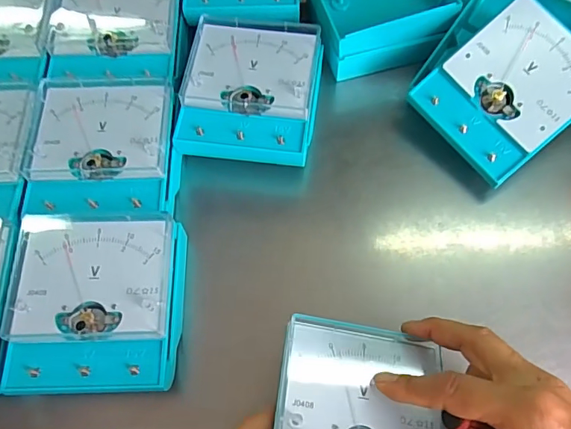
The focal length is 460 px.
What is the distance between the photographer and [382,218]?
13.83 inches

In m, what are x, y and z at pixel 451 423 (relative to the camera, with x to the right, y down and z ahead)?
(0.088, 0.111, 0.227)

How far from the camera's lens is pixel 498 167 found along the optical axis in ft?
1.117

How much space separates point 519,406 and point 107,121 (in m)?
0.324

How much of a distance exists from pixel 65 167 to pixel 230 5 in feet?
0.627

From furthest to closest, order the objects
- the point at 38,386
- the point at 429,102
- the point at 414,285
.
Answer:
1. the point at 429,102
2. the point at 414,285
3. the point at 38,386

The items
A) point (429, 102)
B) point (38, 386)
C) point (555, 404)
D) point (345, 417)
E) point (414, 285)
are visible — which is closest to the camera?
point (555, 404)

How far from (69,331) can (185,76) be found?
0.206 m

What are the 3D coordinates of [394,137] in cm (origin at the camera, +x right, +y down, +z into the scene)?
(8.9, -6.0, 38.2)

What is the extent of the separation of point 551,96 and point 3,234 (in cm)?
39.3

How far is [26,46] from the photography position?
1.276 ft

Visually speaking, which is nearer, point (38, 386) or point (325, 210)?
point (38, 386)

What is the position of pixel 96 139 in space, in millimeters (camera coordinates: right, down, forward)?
(-137, -52, 346)

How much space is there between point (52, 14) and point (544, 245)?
16.45 inches

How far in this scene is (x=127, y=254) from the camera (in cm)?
30.2

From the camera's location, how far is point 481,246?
332mm

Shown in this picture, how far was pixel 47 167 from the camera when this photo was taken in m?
0.337

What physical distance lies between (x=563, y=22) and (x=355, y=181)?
186 mm

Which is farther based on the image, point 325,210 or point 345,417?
point 325,210

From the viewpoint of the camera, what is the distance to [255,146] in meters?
0.348

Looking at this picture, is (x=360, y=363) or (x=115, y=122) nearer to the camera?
(x=360, y=363)

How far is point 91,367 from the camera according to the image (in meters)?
0.274

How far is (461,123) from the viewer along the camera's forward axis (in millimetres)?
352
